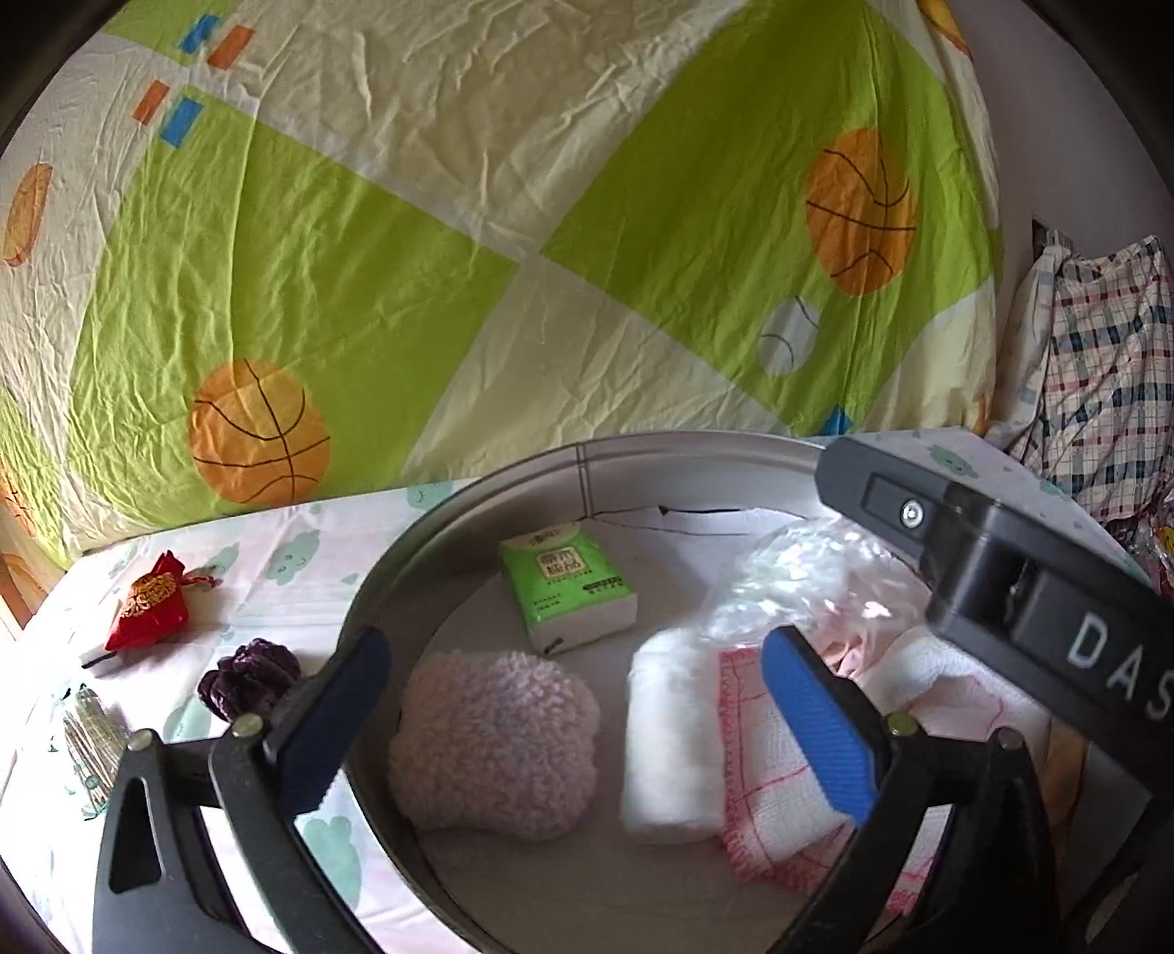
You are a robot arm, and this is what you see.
Query: Which would a vertical shutter slit moving right-to-left across the frame expose first, the green tissue pack or the purple scrunchie?
Result: the green tissue pack
Query: Suppose the purple scrunchie gets nudged to the right in the picture; would it end up more centred?
Result: yes
